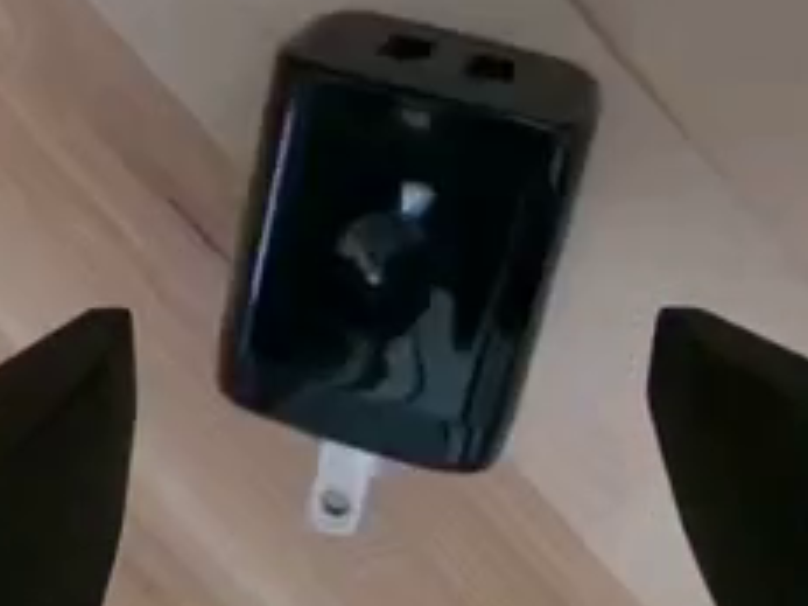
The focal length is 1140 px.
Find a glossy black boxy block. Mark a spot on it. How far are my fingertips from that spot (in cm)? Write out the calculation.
Where the fingertips would meet: at (403, 364), depth ≈ 11.0 cm
Glossy black boxy block: at (424, 134), depth ≈ 10.5 cm
Forward = object depth - fingertip depth = 10.5 - 11.0 = -0.5 cm
Right of the fingertips ≈ 0.2 cm
Down from the fingertips ≈ -2.2 cm
Straight-line distance = √(forward² + right² + down²) = √((-0.5)² + 0.2² + (-2.2)²) = 2.3 cm
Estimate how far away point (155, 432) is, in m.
0.16
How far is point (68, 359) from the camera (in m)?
0.09
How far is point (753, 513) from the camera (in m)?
0.09
